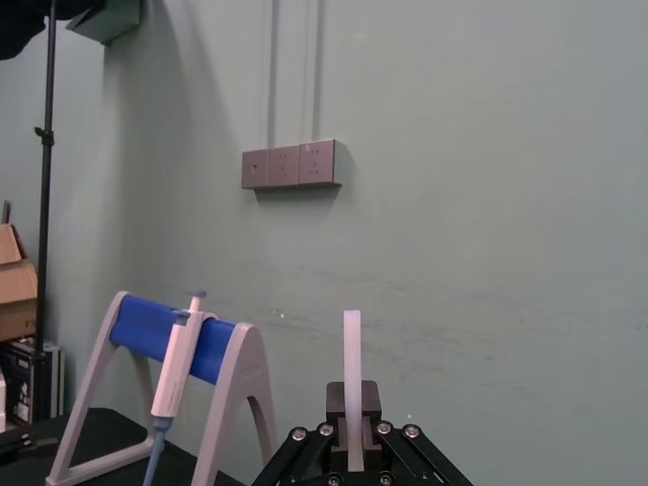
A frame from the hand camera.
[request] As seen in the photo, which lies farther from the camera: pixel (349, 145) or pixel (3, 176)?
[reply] Pixel (3, 176).
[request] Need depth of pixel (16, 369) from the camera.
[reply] 4.9 ft.
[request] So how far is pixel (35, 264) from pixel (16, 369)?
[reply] 1.6 ft.
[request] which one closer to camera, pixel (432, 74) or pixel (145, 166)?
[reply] Pixel (432, 74).
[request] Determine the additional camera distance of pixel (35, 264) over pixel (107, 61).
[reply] 1.2 ft.
